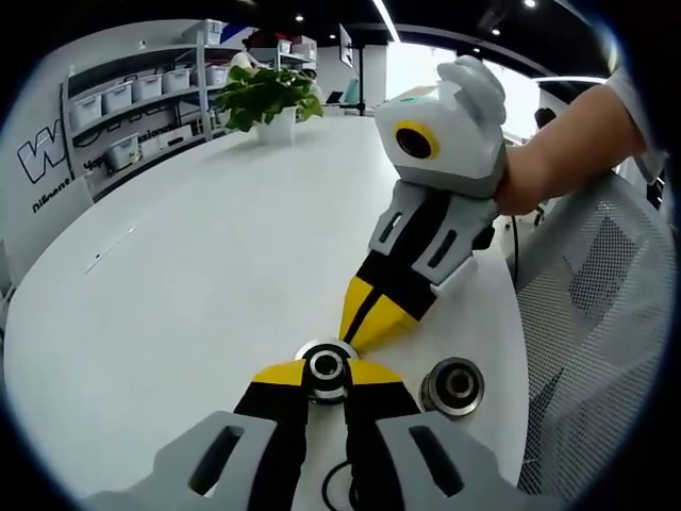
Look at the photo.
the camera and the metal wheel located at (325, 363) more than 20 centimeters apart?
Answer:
No.
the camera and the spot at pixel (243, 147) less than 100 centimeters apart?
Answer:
Yes.
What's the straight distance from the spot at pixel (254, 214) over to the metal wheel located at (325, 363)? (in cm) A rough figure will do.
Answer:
24 centimeters.
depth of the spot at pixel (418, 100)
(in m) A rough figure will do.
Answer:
0.09 meters.
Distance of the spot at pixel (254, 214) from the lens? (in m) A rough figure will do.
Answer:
0.30 meters.
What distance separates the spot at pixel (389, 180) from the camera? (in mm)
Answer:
391 millimeters.
